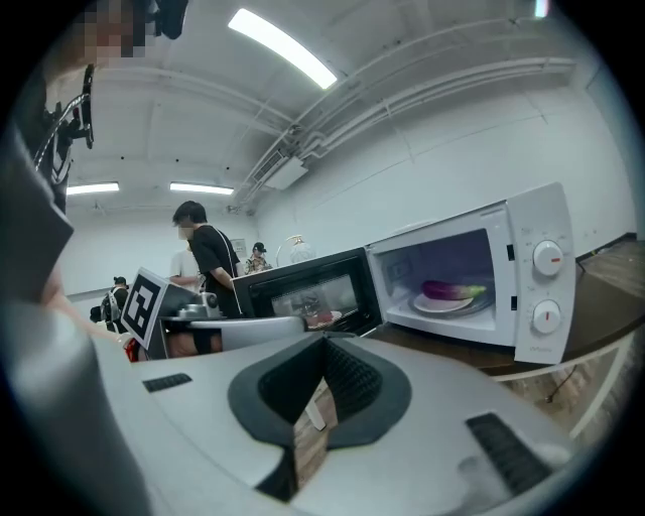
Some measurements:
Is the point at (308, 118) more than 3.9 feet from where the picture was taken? Yes.
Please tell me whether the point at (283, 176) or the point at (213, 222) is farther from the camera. point at (213, 222)
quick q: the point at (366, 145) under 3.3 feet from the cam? No.
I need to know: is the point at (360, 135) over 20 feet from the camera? No.
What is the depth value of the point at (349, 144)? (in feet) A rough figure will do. 8
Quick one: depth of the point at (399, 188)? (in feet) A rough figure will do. 7
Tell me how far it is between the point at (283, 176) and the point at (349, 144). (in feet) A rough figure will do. 5
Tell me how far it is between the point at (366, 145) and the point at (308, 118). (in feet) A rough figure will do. 4
